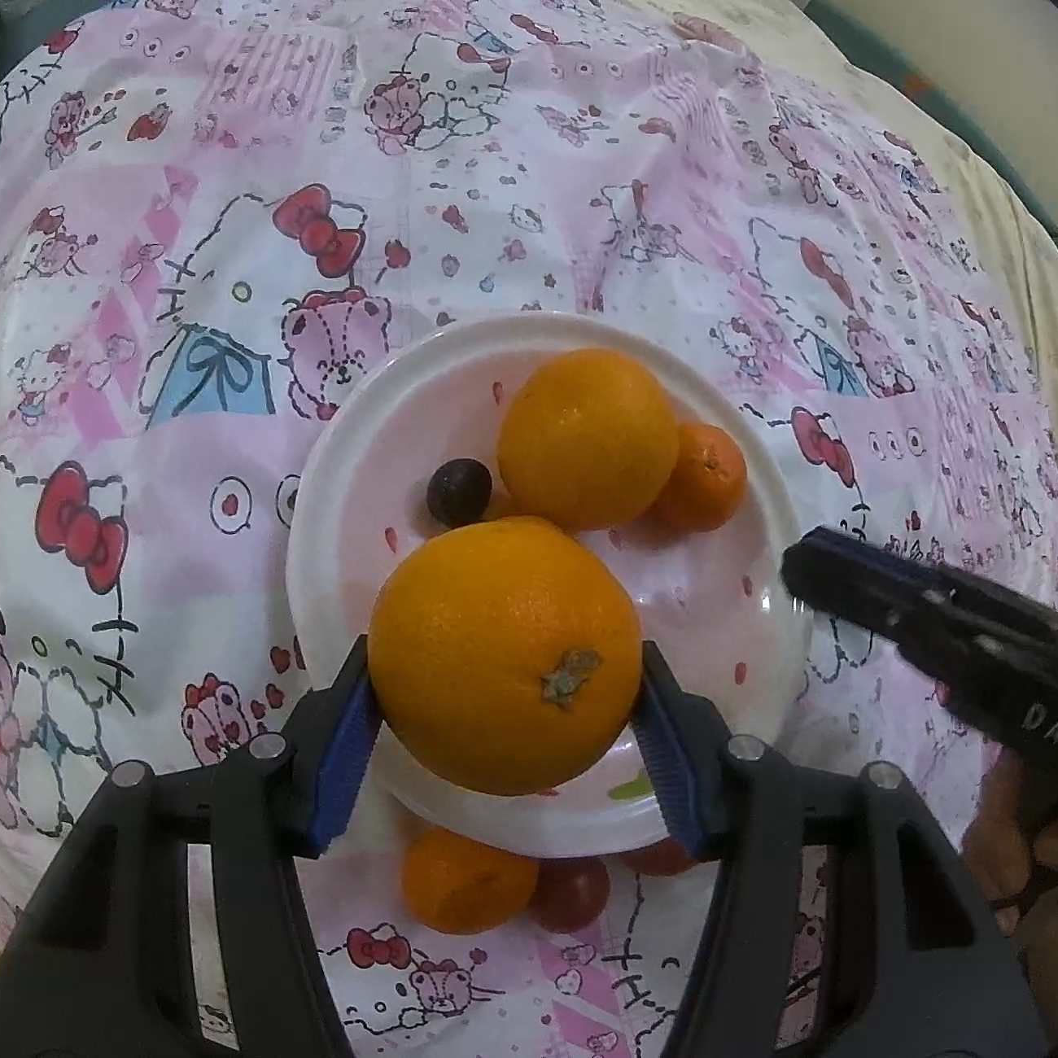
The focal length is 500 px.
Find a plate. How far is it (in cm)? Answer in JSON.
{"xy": [340, 505], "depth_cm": 15.1}
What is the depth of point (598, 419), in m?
0.148
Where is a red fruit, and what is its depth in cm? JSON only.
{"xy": [572, 892], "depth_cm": 13.3}
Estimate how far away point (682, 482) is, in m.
0.176
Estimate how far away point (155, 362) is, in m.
0.149
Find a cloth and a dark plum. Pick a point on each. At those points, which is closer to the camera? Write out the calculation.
Cloth: pixel (96, 408), depth ≈ 13.6 cm
Dark plum: pixel (460, 491), depth ≈ 16.6 cm
Comparison: 13.6 < 16.6
Closer to the camera: cloth
